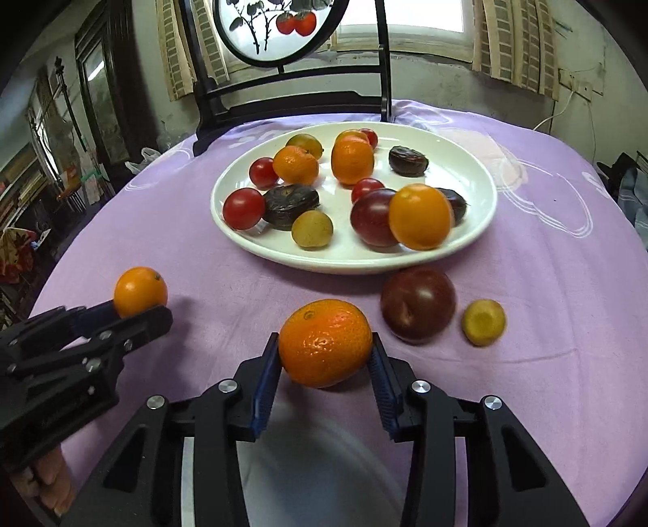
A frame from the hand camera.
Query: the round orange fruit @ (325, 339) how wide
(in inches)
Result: 1.6 in.
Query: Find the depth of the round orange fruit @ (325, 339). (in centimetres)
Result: 9.9 cm.
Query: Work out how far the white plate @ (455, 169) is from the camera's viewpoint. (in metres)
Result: 0.216 m.
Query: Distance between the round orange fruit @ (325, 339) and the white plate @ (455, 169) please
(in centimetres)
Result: 22.6 cm.
